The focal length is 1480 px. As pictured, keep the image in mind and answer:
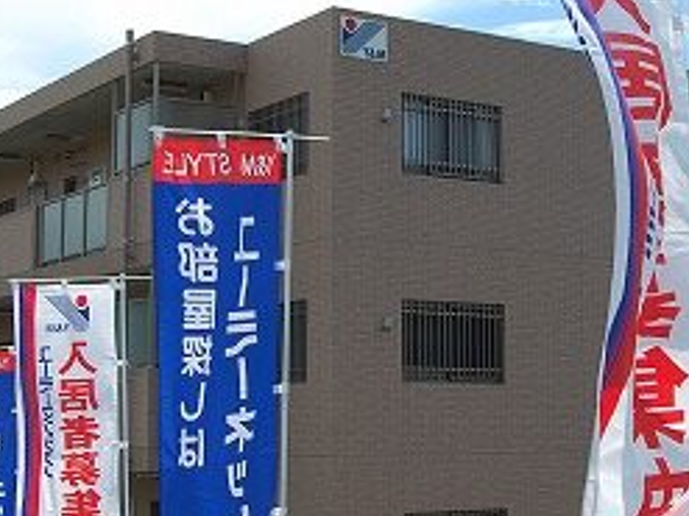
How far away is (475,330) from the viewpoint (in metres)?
18.6

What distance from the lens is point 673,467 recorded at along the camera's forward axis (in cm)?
443

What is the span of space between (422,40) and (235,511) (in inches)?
417

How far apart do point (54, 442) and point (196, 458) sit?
13.7 ft

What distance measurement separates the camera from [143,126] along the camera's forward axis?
20.0 metres

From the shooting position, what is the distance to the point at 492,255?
733 inches

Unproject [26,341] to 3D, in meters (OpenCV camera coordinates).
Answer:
(-2.72, 0.72, 12.83)

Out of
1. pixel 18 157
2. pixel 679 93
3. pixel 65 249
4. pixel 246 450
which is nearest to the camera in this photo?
pixel 679 93

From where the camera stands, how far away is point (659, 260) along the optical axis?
458 centimetres

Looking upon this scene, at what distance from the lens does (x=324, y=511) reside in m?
17.3

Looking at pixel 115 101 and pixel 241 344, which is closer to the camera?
pixel 241 344

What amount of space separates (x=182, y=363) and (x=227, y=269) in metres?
0.65

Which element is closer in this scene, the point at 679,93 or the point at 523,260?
the point at 679,93

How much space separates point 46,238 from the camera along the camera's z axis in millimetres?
21907

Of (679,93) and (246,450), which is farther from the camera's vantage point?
(246,450)

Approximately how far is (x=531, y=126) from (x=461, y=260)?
83.9 inches

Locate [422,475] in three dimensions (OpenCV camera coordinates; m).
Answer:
(0.95, 2.64, 17.95)

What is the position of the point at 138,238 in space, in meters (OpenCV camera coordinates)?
(-2.69, -0.26, 19.42)

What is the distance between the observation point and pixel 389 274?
17.8 metres

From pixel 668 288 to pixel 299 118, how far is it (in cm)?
1394

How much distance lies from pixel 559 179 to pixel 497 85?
1.52 metres

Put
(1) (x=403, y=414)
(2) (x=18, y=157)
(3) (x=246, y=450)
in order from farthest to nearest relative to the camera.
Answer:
1. (2) (x=18, y=157)
2. (1) (x=403, y=414)
3. (3) (x=246, y=450)

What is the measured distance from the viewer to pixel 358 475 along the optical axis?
17483 millimetres
